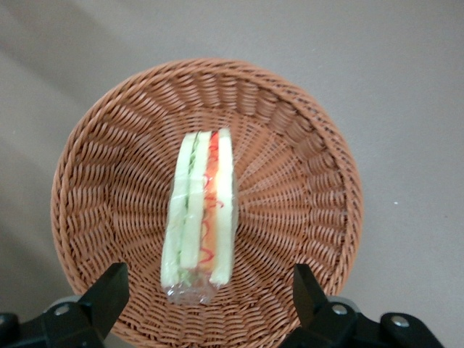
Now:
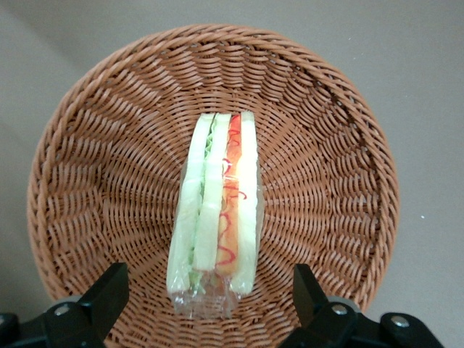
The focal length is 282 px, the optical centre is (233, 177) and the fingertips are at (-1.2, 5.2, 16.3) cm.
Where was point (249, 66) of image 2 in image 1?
[222, 89]
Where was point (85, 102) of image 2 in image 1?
[87, 136]
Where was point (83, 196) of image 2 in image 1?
[96, 212]
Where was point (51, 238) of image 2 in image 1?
[73, 249]
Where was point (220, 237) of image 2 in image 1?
[201, 241]
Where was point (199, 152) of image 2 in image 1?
[183, 170]
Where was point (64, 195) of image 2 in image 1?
[79, 213]
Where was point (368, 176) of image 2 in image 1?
[334, 174]
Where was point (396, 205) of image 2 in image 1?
[359, 198]
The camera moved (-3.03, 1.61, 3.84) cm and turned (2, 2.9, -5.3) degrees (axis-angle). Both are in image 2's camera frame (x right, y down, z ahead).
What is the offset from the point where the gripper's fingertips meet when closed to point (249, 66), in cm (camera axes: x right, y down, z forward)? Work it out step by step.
In image 1: (222, 89)
Lens distortion: small
Corrected for the turn = (222, 89) rotated by (-2, -2.9, 5.3) degrees = (216, 98)
Disparity in x = 216 − 249 = -33 px
Pixels from centre = 216 − 233 = -17 px
Depth = (focal length × move right − pixels from centre × move ahead) ÷ disparity = (282 × (-3.03) − (-17) × 3.84) ÷ (-33) = (-854.46 − (-65.28)) ÷ (-33) = -789.18 ÷ (-33) = 23.9 cm
Right of the camera = (x − centre x) × depth ÷ focal length = (249 − 233) × 23.9 ÷ 282 = 1.4 cm
Down from the camera = (y − centre y) × depth ÷ focal length = (66 − 177) × 23.9 ÷ 282 = -9.4 cm
From the fingertips = (right, down, depth) − fingertips = (1.4, -9.4, 23.9) − (-1.2, 5.2, 16.3) = (2.6, -14.6, 7.6) cm
If I closed now, would that point be between the fingertips? no
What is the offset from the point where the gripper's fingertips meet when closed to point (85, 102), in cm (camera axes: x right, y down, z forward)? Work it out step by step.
In image 1: (87, 136)
Lens distortion: small
Corrected for the turn = (87, 136) rotated by (-2, -2.9, 5.3) degrees = (73, 131)
Disparity in y = 131 − 102 = 29 px
Pixels from centre = 131 − 177 = -46 px
Depth = (focal length × move down − pixels from centre × move ahead) ÷ disparity = (282 × 1.61 − (-46) × 3.84) ÷ 29 = (454.02 − (-176.64)) ÷ 29 = 630.66 ÷ 29 = 21.7 cm
Right of the camera ≈ -11.5 cm
Down from the camera ≈ -5.9 cm
From the fingertips = (right, down, depth) − fingertips = (-11.5, -5.9, 21.7) − (-1.2, 5.2, 16.3) = (-10.3, -11.1, 5.4) cm
If I closed now, would that point be between the fingertips? no
